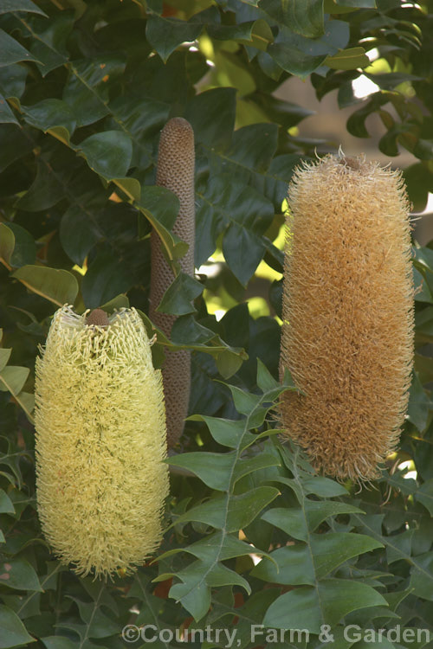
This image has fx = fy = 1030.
(1) How much distance separates the camera from the green leaf at 320,605? Answer in centimeters. A rough figure will do. Leave out the unit.
Solution: 65
(2) What distance separates the brown spent flower cone at 163,273 from the green leaf at 320,605? Answer in centimeters. A rough figure will do. Leave out the unit.
Solution: 29
(3) If I drew a straight line from the point at 198,338 to the point at 107,382, how long would it be? Answer in centimeters. A rough figure will do. Leave out the unit.
Solution: 11
(4) In terms of depth, which comes first from the camera: the brown spent flower cone at 163,273 or the point at 107,382?
Solution: point at 107,382
(5) the depth at the point at 133,545? Answer in centimeters. A rough figure will do. Leave out the unit.
Solution: 71
(6) Please estimate how far the point at 417,26 lies from the point at 133,545. Answer in centimeters. A rough figure will do. Leave out the unit.
Solution: 58
